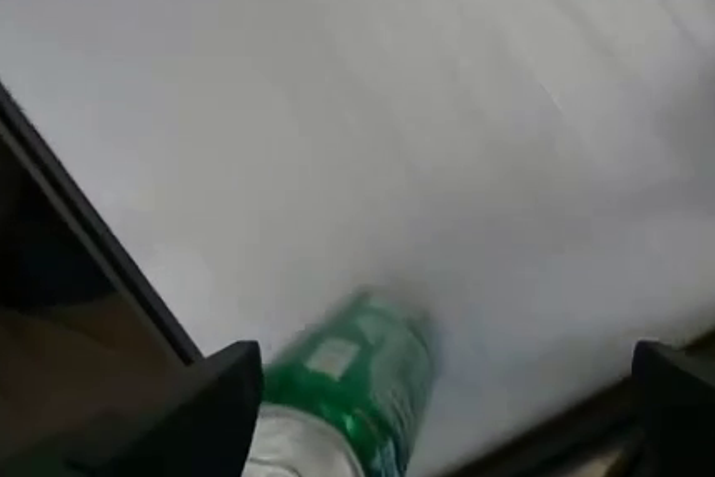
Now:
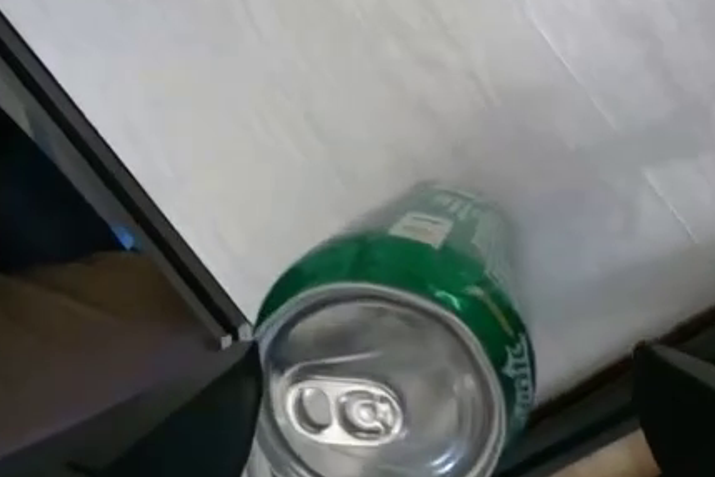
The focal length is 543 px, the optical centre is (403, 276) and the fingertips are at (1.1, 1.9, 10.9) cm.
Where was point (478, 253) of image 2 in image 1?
[369, 378]
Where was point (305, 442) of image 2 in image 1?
out of view
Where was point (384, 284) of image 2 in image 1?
[296, 408]
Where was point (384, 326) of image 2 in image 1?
[295, 434]
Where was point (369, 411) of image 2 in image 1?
out of view
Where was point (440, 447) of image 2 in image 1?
out of view
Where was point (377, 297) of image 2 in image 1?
[292, 416]
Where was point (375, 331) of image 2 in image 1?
[290, 437]
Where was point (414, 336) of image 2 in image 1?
[313, 443]
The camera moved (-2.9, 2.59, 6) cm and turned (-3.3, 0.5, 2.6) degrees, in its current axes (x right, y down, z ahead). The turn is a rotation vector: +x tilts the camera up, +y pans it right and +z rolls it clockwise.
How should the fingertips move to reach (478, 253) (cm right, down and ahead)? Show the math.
Match in image 1: (369, 378)
Lens distortion: small
Without the rotation = (369, 378) rotated by (3.3, -0.5, -2.6) degrees = (368, 348)
Shift in x = 368 − 478 = -110 px
Pixels from centre = 368 − 403 = -35 px
Depth = (focal length × move right − pixels from centre × move ahead) ÷ shift = (543 × (-2.9) − (-35) × 6) ÷ (-110) = (-1574.7 − (-210)) ÷ (-110) = -1364.7 ÷ (-110) = 12.4 cm
Right of the camera = (x − centre x) × depth ÷ focal length = (478 − 403) × 12.4 ÷ 543 = 1.7 cm
Down from the camera = (y − centre y) × depth ÷ focal length = (253 − 276) × 12.4 ÷ 543 = -0.5 cm
From the fingertips = (right, down, depth) − fingertips = (1.7, -0.5, 12.4) − (1.1, 1.9, 10.9) = (0.6, -2.4, 1.5) cm
Would the fingertips close on that exact spot? no
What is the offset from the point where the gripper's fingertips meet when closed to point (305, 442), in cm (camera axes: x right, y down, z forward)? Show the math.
Match in image 1: out of view, so can't triangulate
Depth ≈ 11.0 cm
Right of the camera = (x − centre x) × depth ÷ focal length = (305 − 403) × 11.0 ÷ 543 = -2.0 cm
Down from the camera = (y − centre y) × depth ÷ focal length = (442 − 276) × 11.0 ÷ 543 = 3.4 cm
From the fingertips = (right, down, depth) − fingertips = (-2.0, 3.4, 11.0) − (1.1, 1.9, 10.9) = (-3.1, 1.5, 0.1) cm
Would the fingertips close on that exact spot? maybe
